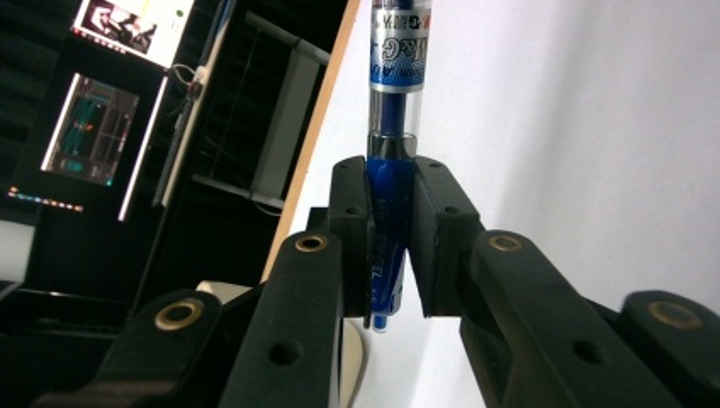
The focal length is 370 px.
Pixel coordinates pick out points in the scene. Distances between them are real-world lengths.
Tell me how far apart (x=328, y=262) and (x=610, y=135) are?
0.152 meters

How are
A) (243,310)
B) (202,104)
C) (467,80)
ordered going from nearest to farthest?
(243,310)
(467,80)
(202,104)

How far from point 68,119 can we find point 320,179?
1374 millimetres

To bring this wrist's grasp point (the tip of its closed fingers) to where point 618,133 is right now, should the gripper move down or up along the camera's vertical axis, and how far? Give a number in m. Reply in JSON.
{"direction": "up", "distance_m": 0.032}

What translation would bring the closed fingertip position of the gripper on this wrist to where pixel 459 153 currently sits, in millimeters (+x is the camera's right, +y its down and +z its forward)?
(54, -34, 125)

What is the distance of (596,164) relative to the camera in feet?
0.530

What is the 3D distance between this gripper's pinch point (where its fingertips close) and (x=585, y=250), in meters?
0.098

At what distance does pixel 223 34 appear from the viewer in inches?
44.74

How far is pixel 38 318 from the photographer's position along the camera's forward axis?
1.567m

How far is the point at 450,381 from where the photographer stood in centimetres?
19.3

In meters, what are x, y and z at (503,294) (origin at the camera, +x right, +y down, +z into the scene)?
(0.024, 0.015, 0.063)

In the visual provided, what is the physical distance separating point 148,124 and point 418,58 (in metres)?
1.626

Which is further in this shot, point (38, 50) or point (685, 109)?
point (38, 50)

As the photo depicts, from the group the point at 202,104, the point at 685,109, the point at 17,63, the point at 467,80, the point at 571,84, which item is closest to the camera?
the point at 685,109

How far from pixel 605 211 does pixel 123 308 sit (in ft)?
6.707

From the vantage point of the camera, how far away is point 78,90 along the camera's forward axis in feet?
4.351

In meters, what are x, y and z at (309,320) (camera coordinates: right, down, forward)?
(-0.008, 0.018, 0.056)

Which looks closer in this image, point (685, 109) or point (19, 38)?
point (685, 109)

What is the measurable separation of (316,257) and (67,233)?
191.6 centimetres

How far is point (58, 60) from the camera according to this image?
1.301 meters

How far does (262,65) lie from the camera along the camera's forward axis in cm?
181.8

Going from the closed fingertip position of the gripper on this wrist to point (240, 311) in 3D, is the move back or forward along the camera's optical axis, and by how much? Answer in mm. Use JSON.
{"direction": "back", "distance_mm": 39}

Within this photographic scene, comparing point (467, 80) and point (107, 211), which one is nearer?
point (467, 80)

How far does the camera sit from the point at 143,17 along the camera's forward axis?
1433 millimetres

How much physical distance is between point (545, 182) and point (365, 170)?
4.50 inches

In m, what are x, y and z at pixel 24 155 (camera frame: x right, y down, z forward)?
(-1.146, -0.166, 1.249)

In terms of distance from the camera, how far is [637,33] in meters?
0.162
